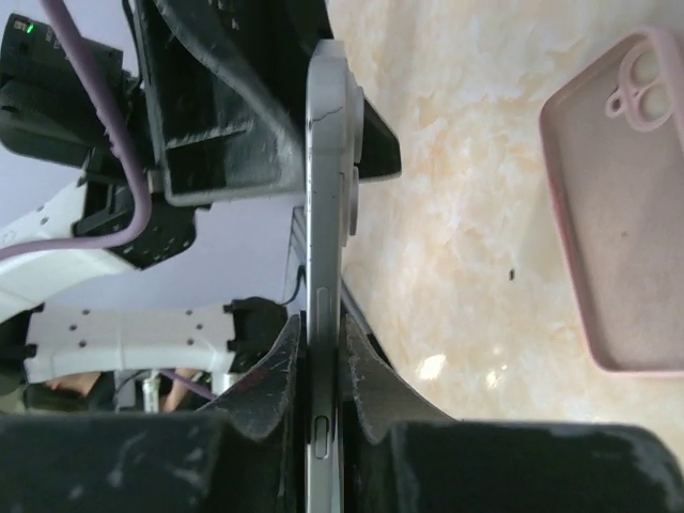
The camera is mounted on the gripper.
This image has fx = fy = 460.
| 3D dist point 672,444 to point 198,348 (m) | 0.41 |
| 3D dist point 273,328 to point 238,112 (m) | 0.40 |
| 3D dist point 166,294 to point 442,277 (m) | 0.61 |
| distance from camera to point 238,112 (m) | 0.16 |
